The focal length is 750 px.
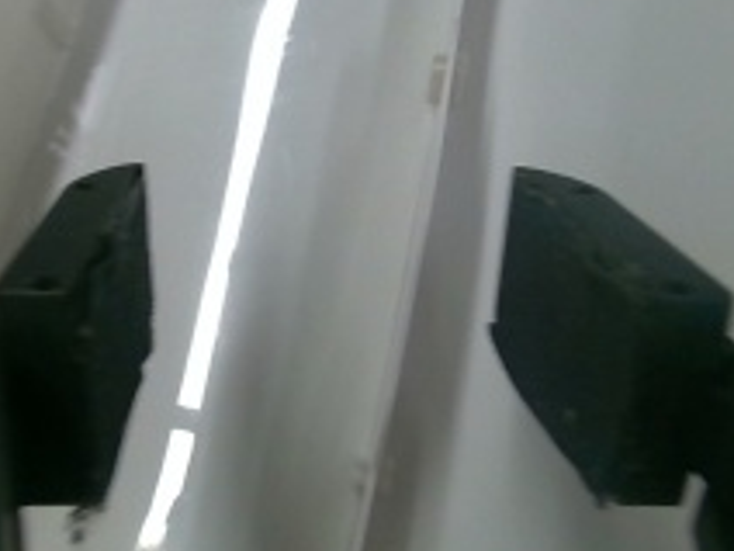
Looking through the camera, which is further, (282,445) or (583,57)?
(583,57)

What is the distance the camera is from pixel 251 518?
0.23 meters

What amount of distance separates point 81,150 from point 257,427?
0.11 m

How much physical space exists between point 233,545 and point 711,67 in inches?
8.59

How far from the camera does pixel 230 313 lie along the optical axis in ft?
0.78

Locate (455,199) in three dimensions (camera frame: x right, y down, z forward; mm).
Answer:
(28, -25, 248)

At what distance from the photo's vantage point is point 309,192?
247mm

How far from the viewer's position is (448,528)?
227 mm

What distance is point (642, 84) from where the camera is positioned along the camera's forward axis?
259 millimetres

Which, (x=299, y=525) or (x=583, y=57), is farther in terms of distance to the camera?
(x=583, y=57)

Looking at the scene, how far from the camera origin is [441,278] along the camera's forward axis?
242 mm

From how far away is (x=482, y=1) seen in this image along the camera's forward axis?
0.869 ft

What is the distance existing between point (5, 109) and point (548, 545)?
0.688 feet

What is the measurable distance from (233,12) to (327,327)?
117mm

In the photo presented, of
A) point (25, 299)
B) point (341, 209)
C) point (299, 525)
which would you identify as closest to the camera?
point (25, 299)

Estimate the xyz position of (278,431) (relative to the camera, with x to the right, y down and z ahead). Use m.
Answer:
(-0.028, 0.048, 0.233)

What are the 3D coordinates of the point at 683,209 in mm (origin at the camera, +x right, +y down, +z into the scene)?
(99, -21, 248)

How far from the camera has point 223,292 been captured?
0.24 meters

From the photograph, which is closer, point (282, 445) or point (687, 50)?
point (282, 445)

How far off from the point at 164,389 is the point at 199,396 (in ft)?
0.04

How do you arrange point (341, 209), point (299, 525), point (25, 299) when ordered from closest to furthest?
point (25, 299) → point (299, 525) → point (341, 209)

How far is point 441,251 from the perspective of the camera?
244 mm

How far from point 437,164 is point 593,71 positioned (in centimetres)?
6.3
